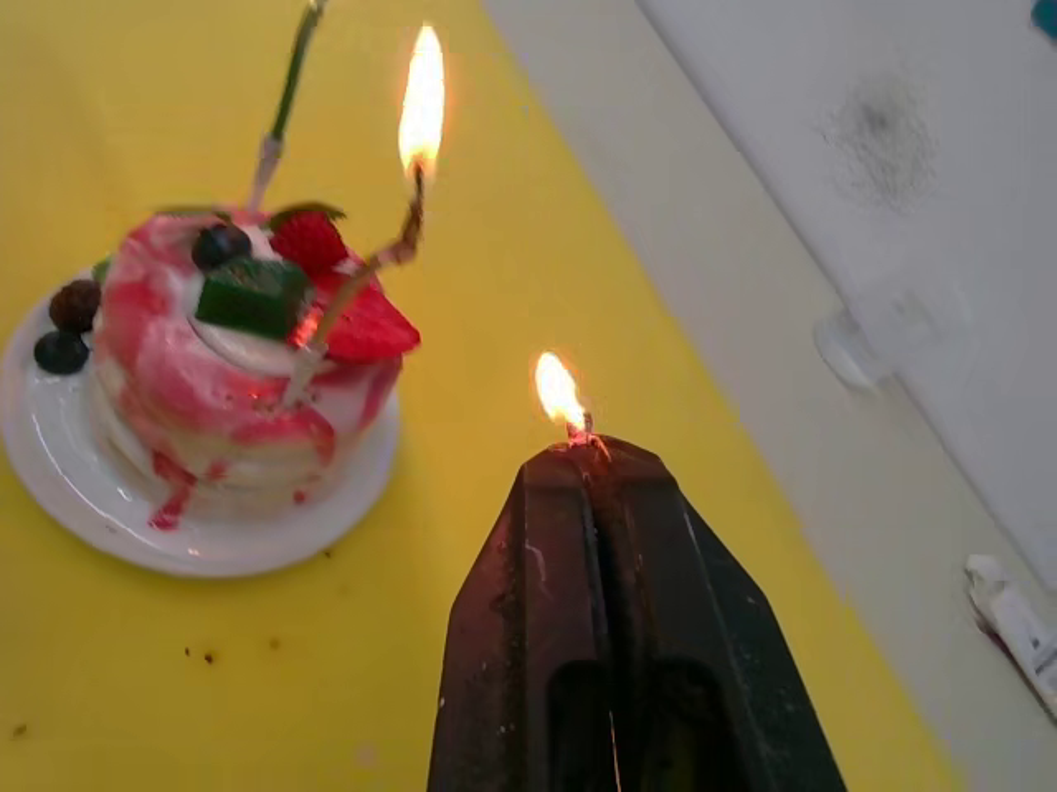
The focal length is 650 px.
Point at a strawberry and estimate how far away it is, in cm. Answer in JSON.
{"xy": [306, 240], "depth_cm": 17.4}
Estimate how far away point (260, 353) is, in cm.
16.4
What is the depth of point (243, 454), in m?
0.167
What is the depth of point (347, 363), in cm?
17.9
